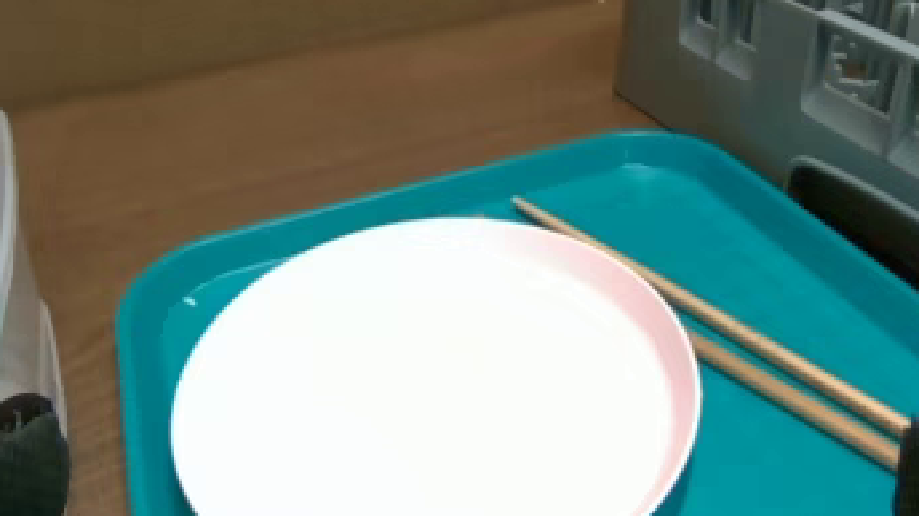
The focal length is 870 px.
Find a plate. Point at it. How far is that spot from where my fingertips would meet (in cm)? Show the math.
Where the fingertips would meet: pixel (478, 443), depth ≈ 9.5 cm
Plate: pixel (434, 426), depth ≈ 31.1 cm
Ahead = object depth - fingertip depth = 31.1 - 9.5 = 21.6 cm
Right of the fingertips ≈ -1.8 cm
Down from the fingertips ≈ 7.0 cm
Distance = √(ahead² + right² + down²) = √(21.6² + (-1.8)² + 7.0²) = 22.8 cm
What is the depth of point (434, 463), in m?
0.297
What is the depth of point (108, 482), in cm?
30.3
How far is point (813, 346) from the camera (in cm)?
34.8
